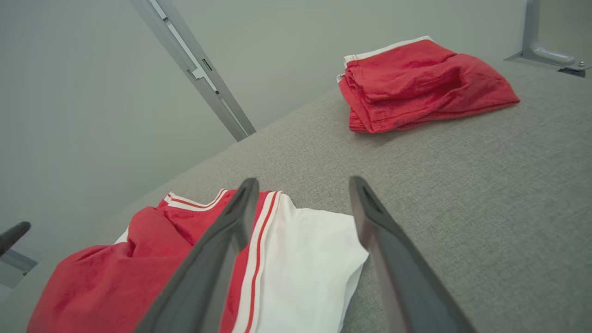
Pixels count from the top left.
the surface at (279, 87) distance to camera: 0.697 m
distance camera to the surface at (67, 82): 0.575 m
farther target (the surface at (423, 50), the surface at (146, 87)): the surface at (146, 87)
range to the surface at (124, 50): 0.568 m
